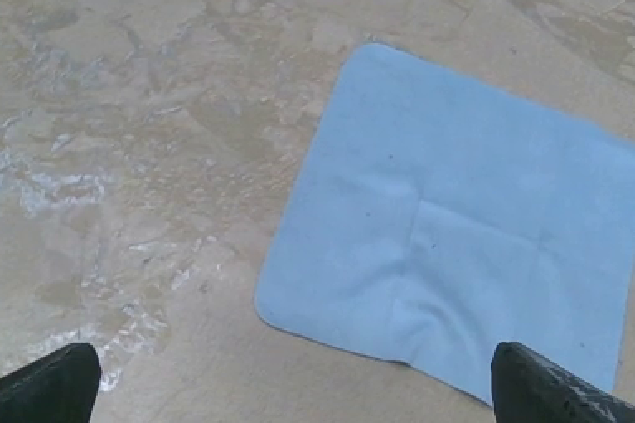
Is the light blue cloth seen at (461, 236) positioned to the left or right of the gripper in this frame?
A) left
B) right
B)
From where this photo was taken, how far away is the light blue cloth seen at (461, 236)?
A) 532 mm
B) 120 mm
C) 253 mm
C)
